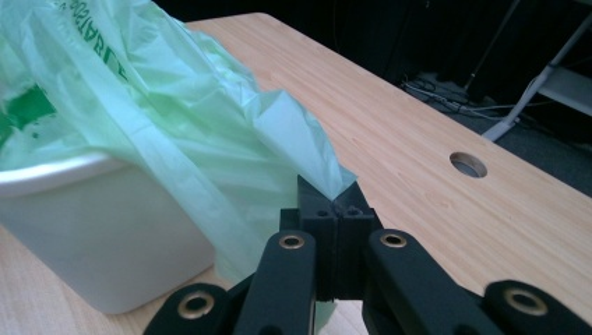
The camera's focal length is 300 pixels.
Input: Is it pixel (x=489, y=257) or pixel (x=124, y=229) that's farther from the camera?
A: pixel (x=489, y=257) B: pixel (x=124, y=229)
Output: A
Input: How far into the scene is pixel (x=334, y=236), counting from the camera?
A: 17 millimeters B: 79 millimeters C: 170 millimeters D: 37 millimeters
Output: B
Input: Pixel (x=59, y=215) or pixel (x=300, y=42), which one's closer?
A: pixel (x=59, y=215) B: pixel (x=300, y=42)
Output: A
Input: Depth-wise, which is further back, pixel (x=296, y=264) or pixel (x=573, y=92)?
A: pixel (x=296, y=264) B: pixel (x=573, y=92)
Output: B
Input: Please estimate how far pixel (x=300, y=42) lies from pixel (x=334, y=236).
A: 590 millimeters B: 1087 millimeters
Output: A
